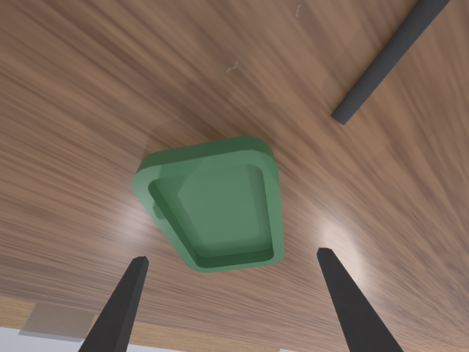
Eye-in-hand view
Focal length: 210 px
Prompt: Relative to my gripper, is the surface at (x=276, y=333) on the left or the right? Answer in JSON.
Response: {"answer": "right"}

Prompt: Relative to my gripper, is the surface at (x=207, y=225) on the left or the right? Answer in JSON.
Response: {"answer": "left"}

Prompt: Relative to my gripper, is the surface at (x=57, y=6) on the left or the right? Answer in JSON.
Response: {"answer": "left"}

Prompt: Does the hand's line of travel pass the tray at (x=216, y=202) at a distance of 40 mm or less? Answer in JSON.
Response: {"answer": true}

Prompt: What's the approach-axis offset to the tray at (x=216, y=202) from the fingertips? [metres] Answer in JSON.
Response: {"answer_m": 0.021}

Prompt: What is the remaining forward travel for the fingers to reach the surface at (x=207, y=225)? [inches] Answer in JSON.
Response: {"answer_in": 0.8}

